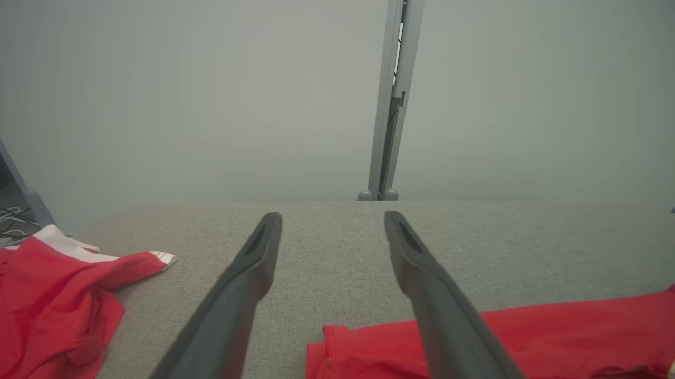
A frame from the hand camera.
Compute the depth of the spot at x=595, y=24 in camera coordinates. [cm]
Somewhere near 53.3 cm.
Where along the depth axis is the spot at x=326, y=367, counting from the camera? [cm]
It's about 17.0 cm away.
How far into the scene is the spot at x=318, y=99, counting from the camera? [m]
Depth: 0.608 m.
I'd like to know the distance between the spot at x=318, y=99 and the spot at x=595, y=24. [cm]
It's about 64.1 cm.
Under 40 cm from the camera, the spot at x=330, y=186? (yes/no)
No
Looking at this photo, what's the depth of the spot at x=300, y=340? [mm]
212 mm from the camera.
